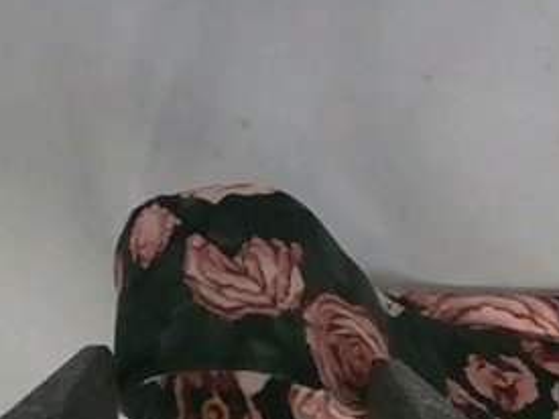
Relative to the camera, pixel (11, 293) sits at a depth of 0.189 m.
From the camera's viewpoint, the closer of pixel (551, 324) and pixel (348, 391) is pixel (348, 391).
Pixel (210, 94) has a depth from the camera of 0.184 m.
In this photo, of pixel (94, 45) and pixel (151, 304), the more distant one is pixel (94, 45).
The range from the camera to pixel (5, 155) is 0.182 m.
